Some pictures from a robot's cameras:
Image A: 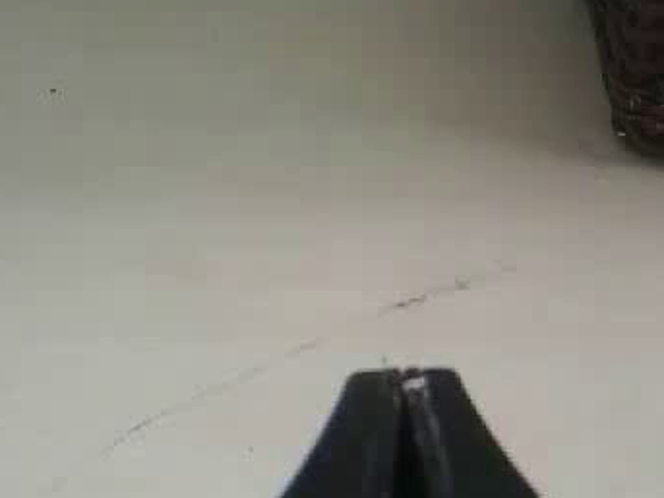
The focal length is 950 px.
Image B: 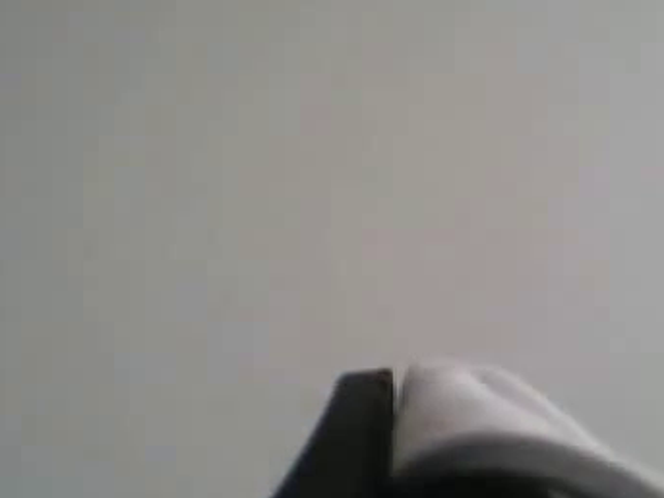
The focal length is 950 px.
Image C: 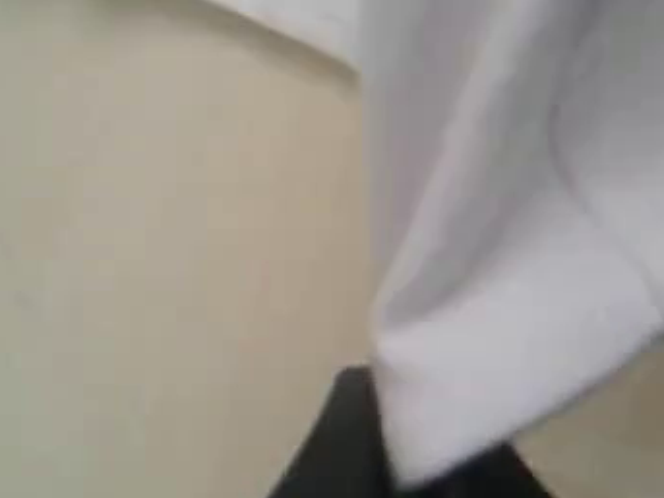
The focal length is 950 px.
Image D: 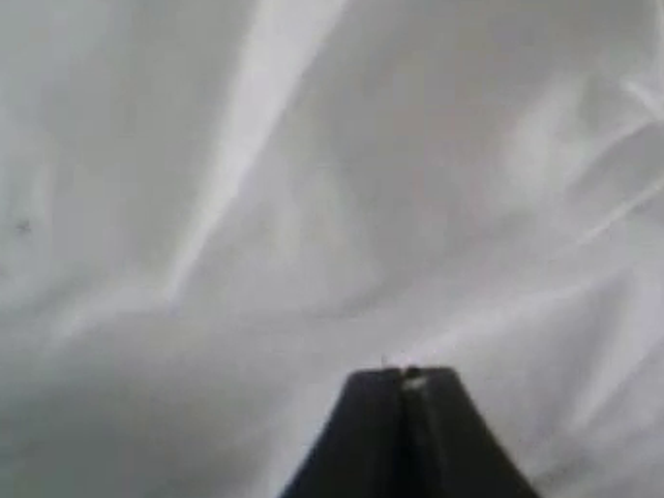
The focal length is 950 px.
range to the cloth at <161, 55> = 139 mm.
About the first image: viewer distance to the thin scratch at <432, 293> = 393 mm.
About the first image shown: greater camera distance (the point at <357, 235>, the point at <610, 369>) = The point at <357, 235>.
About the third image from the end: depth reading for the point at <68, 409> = 438 mm.
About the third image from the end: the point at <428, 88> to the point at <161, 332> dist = 172 mm.
